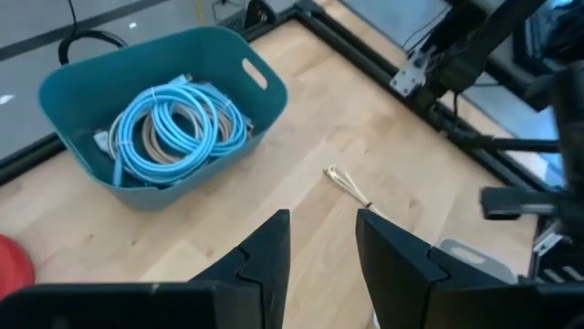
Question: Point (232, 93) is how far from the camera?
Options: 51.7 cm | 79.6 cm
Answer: 51.7 cm

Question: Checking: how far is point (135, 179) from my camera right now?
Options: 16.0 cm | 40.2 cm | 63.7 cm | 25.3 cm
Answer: 40.2 cm

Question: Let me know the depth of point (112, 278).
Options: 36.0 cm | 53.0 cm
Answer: 36.0 cm

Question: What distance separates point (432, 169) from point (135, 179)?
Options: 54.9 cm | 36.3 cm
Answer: 54.9 cm

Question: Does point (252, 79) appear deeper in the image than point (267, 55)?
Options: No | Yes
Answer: No

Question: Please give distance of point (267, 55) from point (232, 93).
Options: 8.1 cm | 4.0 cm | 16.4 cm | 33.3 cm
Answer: 16.4 cm

